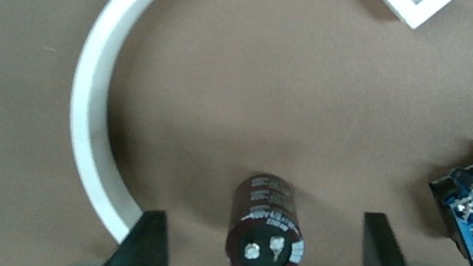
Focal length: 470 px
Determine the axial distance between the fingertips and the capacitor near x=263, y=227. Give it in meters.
0.011

